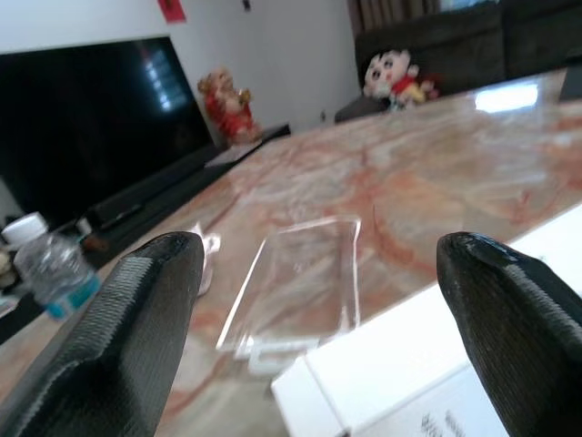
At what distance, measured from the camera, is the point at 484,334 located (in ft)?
0.256

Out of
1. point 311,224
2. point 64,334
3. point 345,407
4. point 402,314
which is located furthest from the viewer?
point 311,224

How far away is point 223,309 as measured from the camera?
34.4 cm

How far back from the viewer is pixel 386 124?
2.533 ft

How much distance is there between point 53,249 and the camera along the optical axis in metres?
0.337

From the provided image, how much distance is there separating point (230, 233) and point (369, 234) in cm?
20.7

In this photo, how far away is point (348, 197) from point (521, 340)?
1.399 ft

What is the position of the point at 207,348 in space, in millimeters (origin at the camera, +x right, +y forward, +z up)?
(-70, 302, -106)

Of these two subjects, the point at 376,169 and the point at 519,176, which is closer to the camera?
the point at 519,176

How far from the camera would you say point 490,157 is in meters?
0.459

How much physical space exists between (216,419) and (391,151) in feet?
1.581

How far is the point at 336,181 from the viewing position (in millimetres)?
555

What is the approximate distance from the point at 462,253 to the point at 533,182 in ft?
1.164

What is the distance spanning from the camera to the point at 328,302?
0.304m

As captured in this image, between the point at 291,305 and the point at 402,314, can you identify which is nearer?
the point at 402,314

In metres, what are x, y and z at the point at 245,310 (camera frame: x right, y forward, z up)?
(-0.043, 0.331, -0.083)

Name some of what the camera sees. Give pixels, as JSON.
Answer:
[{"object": "clear plastic tray", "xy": [305, 282]}]

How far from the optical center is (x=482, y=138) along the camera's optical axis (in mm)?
525
